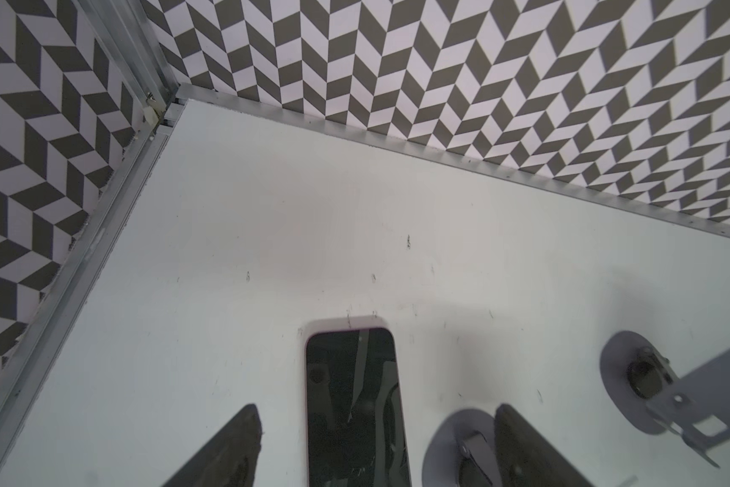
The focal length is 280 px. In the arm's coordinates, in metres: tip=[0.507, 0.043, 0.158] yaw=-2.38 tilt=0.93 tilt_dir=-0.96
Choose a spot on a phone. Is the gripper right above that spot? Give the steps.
Phone: at (352, 396)
Where the gripper would land: (328, 401)
Gap right in the image ≈ 0.020 m
Gap up in the image ≈ 0.003 m
Image right, in the arm's axes = (cos(yaw), sin(yaw)) = (cos(-2.38), sin(-2.38)) = (-0.724, -0.690)
Image up, in the arm's axes = (-sin(yaw), cos(yaw)) = (0.690, -0.724)
Move = gap right × image right + gap up × image up = 0.020 × (-0.724, -0.690) + 0.003 × (0.690, -0.724) = (-0.012, -0.016) m
Goal = tip + move = (0.507, 0.043) + (-0.012, -0.016) = (0.495, 0.027) m
Length of the move = √((-0.012)² + (-0.016)²) = 0.02000 m
Lined up (within 0.02 m)? 0.02000 ≥ 0.02, so no
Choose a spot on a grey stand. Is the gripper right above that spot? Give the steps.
Grey stand: at (443, 436)
Where the gripper would land: (328, 401)
Gap right in the image ≈ 0.094 m
Gap up in the image ≈ -0.023 m
Image right, in the arm's axes = (cos(yaw), sin(yaw)) = (cos(-2.38), sin(-2.38)) = (-0.724, -0.690)
Image up, in the arm's axes = (-sin(yaw), cos(yaw)) = (0.690, -0.724)
Move = gap right × image right + gap up × image up = 0.094 × (-0.724, -0.690) + (-0.023) × (0.690, -0.724) = (-0.084, -0.048) m
Goal = tip + move = (0.507, 0.043) + (-0.084, -0.048) = (0.423, -0.005) m
Length of the move = √((-0.084)² + (-0.048)²) = 0.097 m
Lined up (within 0.02 m)? 0.097 ≥ 0.02, so no
